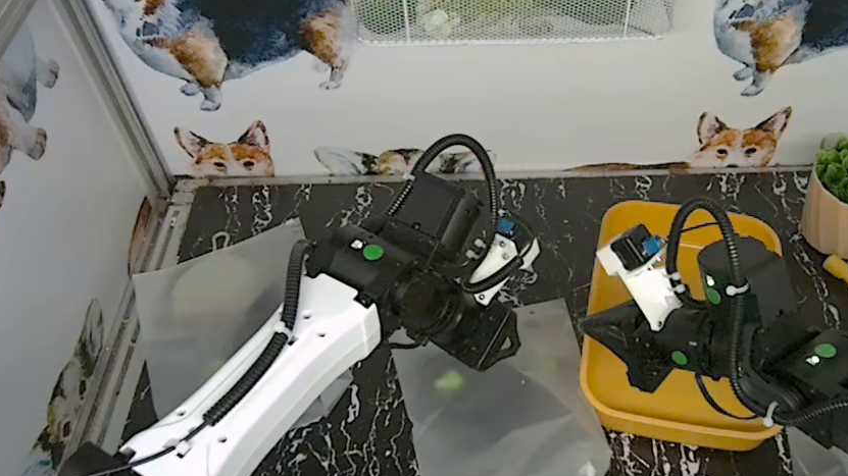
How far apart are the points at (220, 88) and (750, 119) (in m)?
0.825
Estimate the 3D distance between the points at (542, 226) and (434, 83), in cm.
27.4
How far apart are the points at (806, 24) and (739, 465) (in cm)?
62.1
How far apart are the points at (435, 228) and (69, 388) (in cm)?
67.5
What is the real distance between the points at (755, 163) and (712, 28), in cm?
28.5
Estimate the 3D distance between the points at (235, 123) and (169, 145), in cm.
12.0
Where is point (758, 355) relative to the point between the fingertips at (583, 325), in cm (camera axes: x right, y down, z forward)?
12.1, 0.4, -18.3
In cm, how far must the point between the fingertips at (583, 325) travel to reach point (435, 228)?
24.4
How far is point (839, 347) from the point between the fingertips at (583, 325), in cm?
26.6
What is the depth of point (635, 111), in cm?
120.3
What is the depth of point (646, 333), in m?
0.703
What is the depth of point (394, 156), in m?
1.256
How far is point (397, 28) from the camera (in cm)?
91.4
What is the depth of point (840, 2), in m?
1.058
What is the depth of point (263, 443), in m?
0.490
